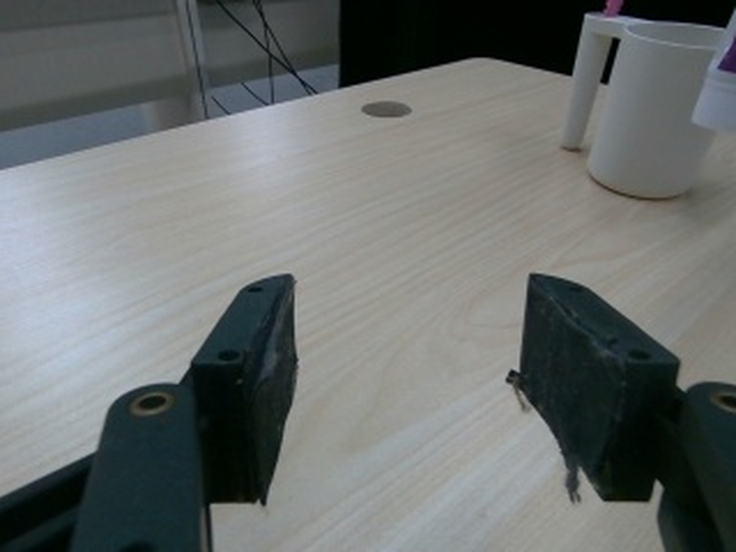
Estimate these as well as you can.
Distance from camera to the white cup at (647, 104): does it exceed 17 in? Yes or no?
No
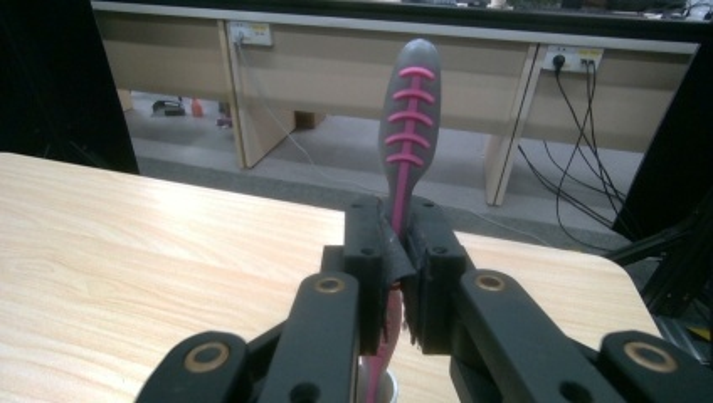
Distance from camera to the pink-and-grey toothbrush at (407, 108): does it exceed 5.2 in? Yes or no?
No
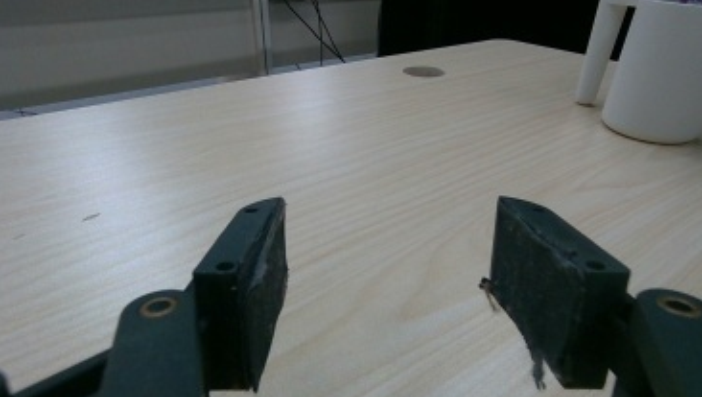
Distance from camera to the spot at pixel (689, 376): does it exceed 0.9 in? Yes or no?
Yes
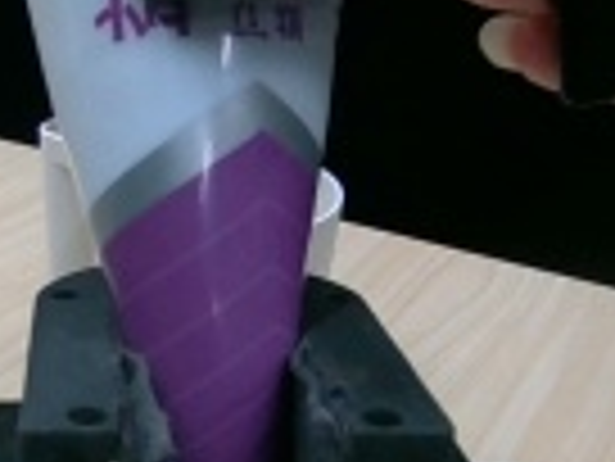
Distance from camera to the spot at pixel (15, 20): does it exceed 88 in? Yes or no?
No
